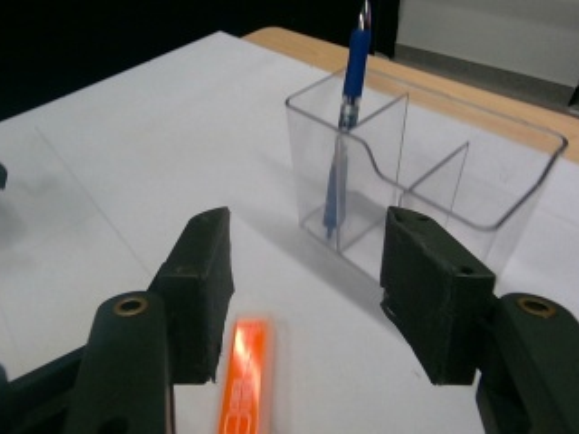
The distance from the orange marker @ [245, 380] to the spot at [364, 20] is 21.3cm.
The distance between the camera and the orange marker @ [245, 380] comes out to 19.8cm.
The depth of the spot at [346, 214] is 23.6cm.
